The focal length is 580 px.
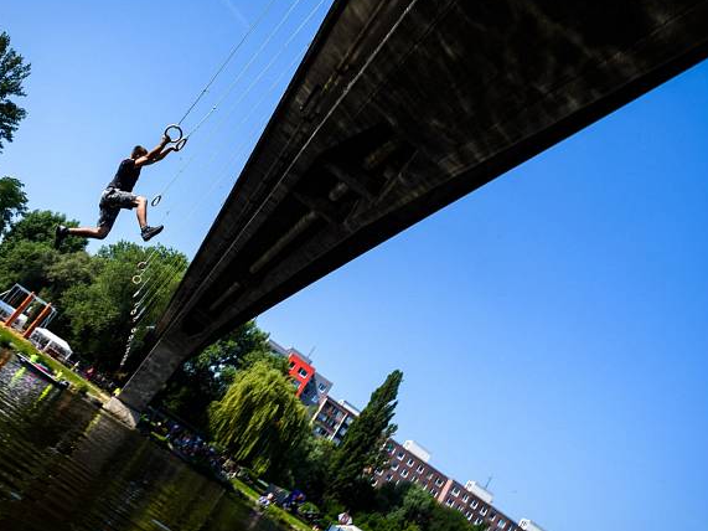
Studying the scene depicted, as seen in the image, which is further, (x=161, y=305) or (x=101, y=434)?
(x=161, y=305)

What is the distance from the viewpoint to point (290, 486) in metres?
51.7

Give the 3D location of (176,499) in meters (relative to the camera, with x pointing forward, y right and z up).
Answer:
(15.20, -4.50, -5.97)

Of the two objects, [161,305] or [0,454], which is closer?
[0,454]

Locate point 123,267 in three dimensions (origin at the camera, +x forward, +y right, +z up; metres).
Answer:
(51.33, -19.85, -0.12)

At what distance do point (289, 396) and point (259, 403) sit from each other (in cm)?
242

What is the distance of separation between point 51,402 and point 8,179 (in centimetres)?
5735

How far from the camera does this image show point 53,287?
181ft

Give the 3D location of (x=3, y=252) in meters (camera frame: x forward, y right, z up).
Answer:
(63.03, -36.71, 1.42)

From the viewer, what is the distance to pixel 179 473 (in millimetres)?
23577

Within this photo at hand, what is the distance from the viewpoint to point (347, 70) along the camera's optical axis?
935cm

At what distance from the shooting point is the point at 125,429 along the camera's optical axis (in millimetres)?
28635

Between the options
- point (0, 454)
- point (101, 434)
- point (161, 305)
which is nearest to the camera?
point (0, 454)

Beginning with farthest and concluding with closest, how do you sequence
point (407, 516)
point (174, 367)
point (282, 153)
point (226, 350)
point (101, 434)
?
point (407, 516) → point (226, 350) → point (174, 367) → point (101, 434) → point (282, 153)

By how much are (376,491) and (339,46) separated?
233 feet

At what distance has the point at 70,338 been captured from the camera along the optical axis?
5010cm

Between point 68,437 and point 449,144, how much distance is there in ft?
34.8

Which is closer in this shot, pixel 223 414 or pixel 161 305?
pixel 223 414

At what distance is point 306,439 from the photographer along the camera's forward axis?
2361 inches

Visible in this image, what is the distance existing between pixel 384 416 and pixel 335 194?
63.8 metres

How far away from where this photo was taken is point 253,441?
39.5 meters

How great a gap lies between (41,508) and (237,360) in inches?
2273

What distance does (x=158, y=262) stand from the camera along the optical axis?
189 ft
